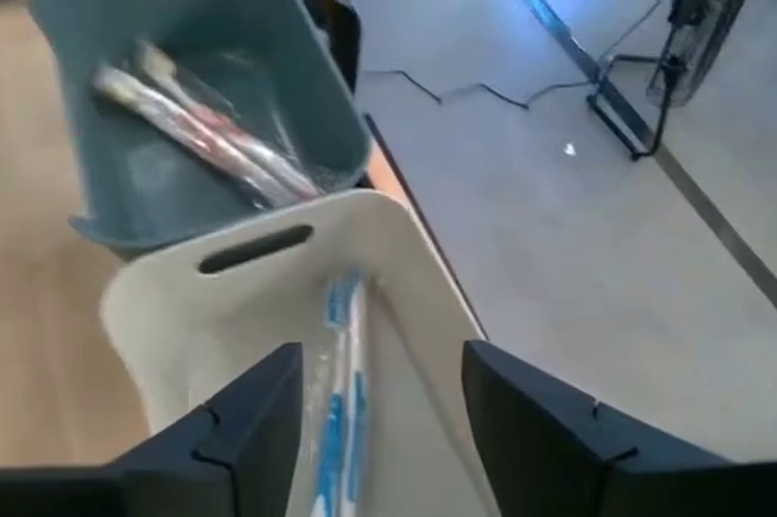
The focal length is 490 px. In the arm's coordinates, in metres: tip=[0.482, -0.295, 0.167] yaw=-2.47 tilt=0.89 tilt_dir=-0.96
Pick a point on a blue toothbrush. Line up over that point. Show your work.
Blue toothbrush: at (338, 397)
Going straight down, the gripper lands at: (345, 464)
Gap right in the picture ≈ -0.003 m
Gap up in the picture ≈ 0.035 m
Picture right, in the arm's axes = (cos(yaw), sin(yaw)) = (cos(-2.47), sin(-2.47)) = (-0.783, -0.622)
Picture up, in the arm's axes = (-sin(yaw), cos(yaw)) = (0.622, -0.783)
Move = gap right × picture right + gap up × picture up = -0.003 × (-0.783, -0.622) + 0.035 × (0.622, -0.783) = (0.024, -0.026) m
Target = tip + move = (0.482, -0.295) + (0.024, -0.026) = (0.506, -0.321) m
Length of the move = √(0.024² + (-0.026)²) = 0.035 m
Lined up to begin with (within 0.02 m)? 0.035 ≥ 0.02, so no
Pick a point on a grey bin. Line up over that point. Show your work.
Grey bin: at (291, 139)
Going straight down, the gripper lands at: (345, 464)
Gap right in the picture ≈ -0.036 m
Gap up in the picture ≈ 0.200 m
Picture right, in the arm's axes = (cos(yaw), sin(yaw)) = (cos(-2.47), sin(-2.47)) = (-0.783, -0.622)
Picture up, in the arm's axes = (-sin(yaw), cos(yaw)) = (0.622, -0.783)
Move = gap right × picture right + gap up × picture up = -0.036 × (-0.783, -0.622) + 0.200 × (0.622, -0.783) = (0.153, -0.134) m
Target = tip + move = (0.482, -0.295) + (0.153, -0.134) = (0.635, -0.429) m
Length of the move = √(0.153² + (-0.134)²) = 0.203 m
Lined up to begin with (within 0.02 m)? 0.203 ≥ 0.02, so no
